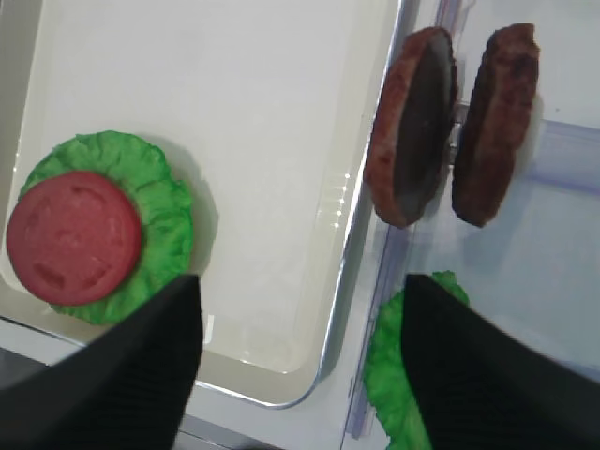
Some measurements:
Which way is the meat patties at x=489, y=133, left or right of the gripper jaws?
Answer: right
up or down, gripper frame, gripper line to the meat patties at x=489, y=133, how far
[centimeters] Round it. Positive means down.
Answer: -3
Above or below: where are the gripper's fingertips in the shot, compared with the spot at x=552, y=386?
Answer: above
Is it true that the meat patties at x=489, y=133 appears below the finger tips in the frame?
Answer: no
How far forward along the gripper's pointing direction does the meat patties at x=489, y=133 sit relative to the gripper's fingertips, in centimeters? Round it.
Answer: 6
